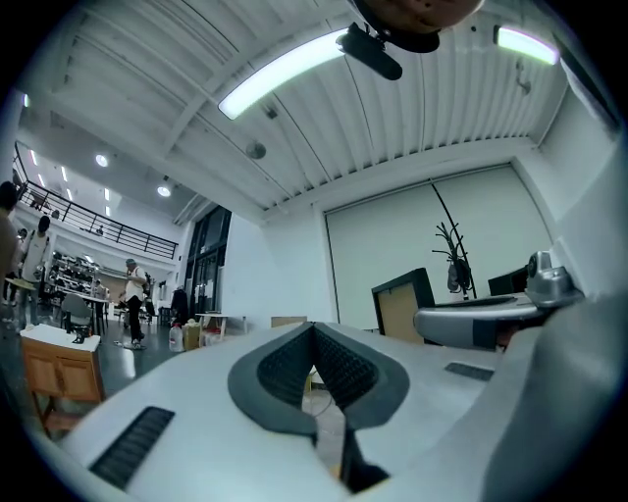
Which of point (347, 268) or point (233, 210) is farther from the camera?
point (233, 210)

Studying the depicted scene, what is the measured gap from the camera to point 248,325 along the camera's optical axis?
2286mm

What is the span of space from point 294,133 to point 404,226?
1.829 meters

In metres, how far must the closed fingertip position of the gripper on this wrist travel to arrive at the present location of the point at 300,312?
2.018

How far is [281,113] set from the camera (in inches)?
47.00

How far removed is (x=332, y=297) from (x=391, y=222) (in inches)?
52.50

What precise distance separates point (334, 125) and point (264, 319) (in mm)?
2841

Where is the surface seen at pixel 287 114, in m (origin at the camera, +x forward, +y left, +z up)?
(1.209, 0.243, 1.413)

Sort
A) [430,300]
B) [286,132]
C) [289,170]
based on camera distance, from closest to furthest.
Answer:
[430,300]
[286,132]
[289,170]

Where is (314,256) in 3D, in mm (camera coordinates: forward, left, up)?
(2117, -42, -91)

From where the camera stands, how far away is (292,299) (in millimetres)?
2067

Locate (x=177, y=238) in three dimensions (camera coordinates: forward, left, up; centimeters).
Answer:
(484.6, 550.0, 46.5)

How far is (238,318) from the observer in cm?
239.0

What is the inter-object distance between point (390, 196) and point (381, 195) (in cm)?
13.6

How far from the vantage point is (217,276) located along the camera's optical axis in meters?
3.643

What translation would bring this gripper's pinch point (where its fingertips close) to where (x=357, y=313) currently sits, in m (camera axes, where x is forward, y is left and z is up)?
(1.683, -0.590, -0.769)

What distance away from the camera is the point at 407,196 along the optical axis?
1.910 m

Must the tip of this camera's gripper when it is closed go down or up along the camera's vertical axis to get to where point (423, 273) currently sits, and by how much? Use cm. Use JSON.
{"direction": "up", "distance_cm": 3.1}

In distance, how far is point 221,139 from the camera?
133.6 cm

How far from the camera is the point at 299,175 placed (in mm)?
2095

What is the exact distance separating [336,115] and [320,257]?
5.796ft

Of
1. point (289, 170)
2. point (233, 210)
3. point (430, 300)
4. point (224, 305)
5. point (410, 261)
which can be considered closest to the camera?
point (430, 300)

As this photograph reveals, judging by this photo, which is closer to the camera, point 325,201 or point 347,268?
point 347,268

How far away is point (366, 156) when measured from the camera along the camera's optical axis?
1.823 metres

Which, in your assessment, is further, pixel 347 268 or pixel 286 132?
pixel 347 268

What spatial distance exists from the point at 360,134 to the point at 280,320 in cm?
273.1

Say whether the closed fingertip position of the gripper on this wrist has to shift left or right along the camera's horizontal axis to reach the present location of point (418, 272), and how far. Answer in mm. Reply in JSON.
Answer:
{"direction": "right", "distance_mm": 98}
